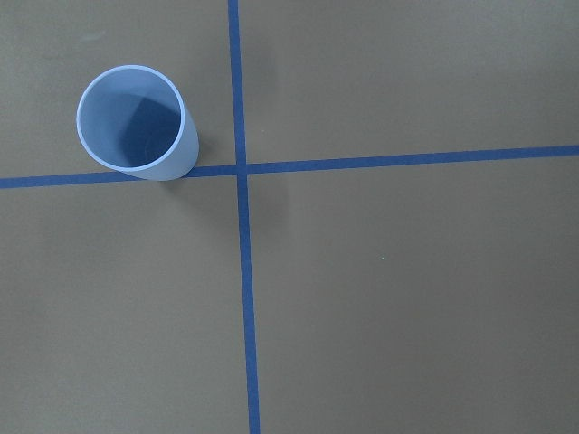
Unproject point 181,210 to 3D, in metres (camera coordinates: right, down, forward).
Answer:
(-0.105, -0.009, 0.406)

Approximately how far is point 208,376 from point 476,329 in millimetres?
257

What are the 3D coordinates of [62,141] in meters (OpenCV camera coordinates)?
(-0.222, -0.076, 0.410)

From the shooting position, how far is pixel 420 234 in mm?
405

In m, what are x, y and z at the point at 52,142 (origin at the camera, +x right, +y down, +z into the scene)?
(-0.231, -0.075, 0.410)

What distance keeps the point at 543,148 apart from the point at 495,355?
0.674ft

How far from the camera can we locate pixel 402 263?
40.3 cm

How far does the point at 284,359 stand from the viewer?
15.64 inches

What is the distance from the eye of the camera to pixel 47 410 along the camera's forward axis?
1.292 ft

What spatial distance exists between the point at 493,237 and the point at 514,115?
12.2 cm

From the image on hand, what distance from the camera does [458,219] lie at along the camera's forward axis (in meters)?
0.405

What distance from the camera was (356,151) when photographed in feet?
1.342

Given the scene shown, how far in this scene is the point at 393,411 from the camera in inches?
15.54

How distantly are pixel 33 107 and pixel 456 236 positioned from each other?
0.431 m

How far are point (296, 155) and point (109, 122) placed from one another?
0.168m

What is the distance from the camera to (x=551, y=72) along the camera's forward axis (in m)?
0.414

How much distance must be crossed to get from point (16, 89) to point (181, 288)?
0.255 meters

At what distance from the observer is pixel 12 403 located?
39.4 cm
